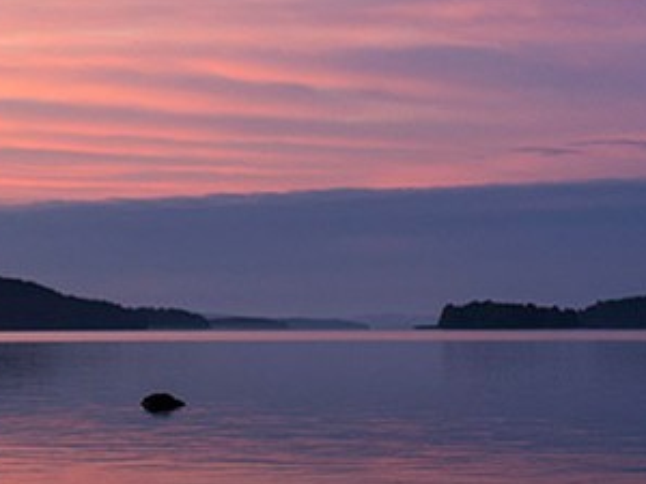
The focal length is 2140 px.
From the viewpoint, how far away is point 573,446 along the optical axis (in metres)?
75.8

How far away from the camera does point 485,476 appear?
6189cm

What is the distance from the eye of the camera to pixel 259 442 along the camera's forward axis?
257ft

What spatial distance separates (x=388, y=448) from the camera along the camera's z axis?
2919 inches

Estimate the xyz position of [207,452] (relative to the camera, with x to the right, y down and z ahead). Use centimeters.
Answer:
(-388, 710, 7179)

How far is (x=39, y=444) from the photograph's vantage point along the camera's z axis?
7638 cm

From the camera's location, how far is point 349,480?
60.1m

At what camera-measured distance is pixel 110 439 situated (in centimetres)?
7928

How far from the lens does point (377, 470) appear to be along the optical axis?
210 ft

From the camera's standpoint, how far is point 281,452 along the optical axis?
2840 inches

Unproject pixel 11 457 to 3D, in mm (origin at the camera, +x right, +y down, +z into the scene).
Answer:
(-10164, 7035, 69496)

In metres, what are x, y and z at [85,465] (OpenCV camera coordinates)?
(-7.36, 6.93, 65.91)
